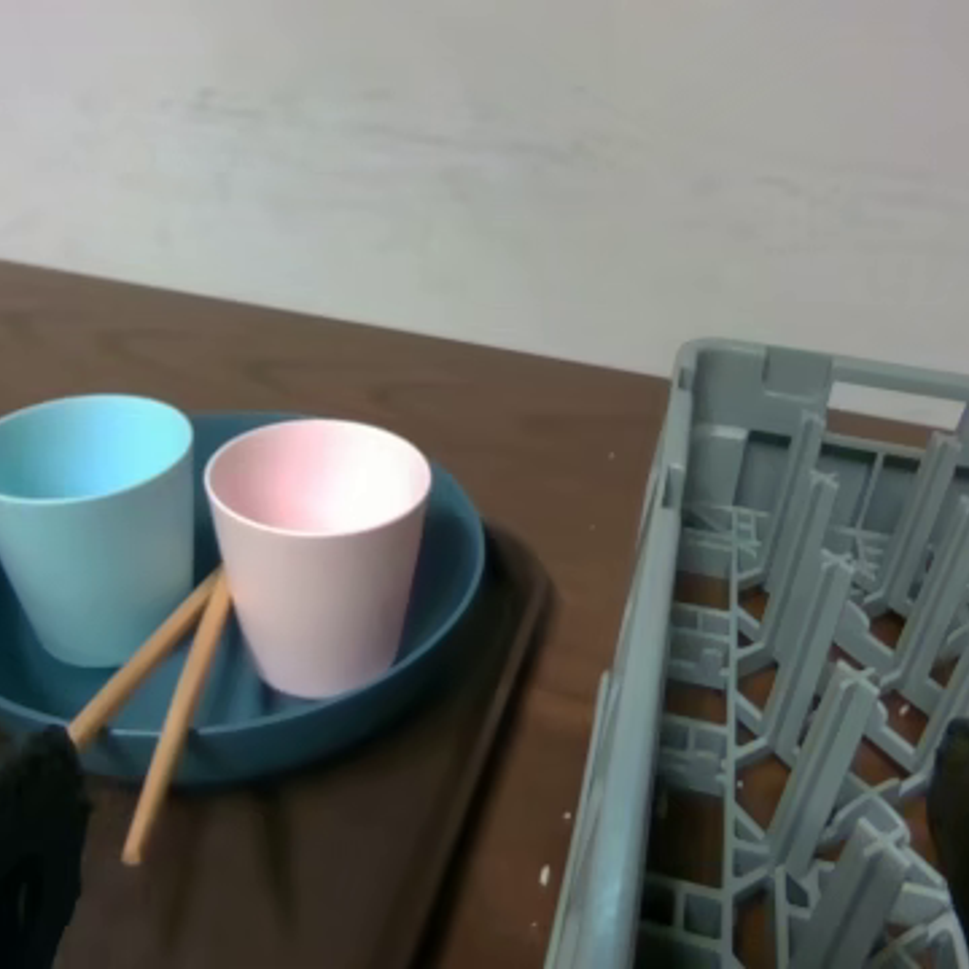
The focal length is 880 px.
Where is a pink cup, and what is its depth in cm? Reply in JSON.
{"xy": [318, 483], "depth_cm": 32.6}
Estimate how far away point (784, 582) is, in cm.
36.1
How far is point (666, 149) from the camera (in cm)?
53.3
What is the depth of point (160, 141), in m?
0.63
